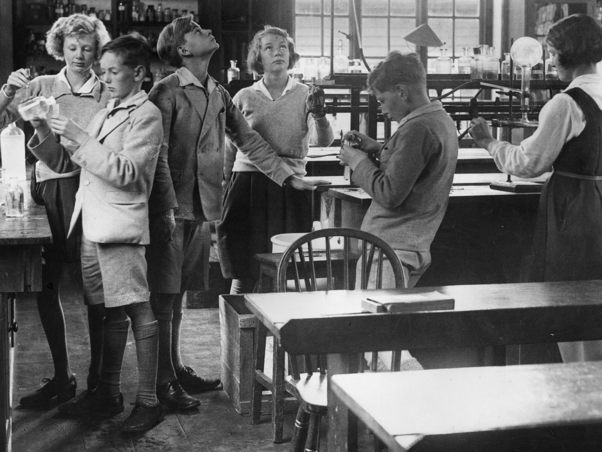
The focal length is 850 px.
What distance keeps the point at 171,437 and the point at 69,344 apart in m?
1.57

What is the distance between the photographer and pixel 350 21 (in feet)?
30.0

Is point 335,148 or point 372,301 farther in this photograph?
point 335,148

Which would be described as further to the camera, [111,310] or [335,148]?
[335,148]

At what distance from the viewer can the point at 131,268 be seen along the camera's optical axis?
118 inches

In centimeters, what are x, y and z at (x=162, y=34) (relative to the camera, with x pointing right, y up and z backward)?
(-56, 77, -340)

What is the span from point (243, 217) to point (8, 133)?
3.99ft

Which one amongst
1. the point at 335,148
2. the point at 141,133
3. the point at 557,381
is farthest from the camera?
the point at 335,148

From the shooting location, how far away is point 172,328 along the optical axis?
3548 mm

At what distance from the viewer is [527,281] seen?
4.00 meters

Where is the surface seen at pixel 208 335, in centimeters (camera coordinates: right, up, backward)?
(-52, -61, -476)

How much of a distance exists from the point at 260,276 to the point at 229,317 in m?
0.36

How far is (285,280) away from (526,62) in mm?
2425

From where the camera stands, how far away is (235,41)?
838 cm

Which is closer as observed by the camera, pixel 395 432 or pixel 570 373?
pixel 395 432

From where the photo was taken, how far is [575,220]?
3.15m

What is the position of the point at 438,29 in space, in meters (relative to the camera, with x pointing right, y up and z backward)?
(1.55, 2.20, -9.59)

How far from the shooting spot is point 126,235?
2.95 meters

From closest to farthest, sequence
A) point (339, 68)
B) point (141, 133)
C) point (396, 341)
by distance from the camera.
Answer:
point (396, 341) < point (141, 133) < point (339, 68)

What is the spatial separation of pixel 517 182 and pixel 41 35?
5.59 metres

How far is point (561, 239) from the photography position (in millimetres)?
3171

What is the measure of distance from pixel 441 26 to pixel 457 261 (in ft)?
19.4

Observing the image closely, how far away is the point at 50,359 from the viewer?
163 inches
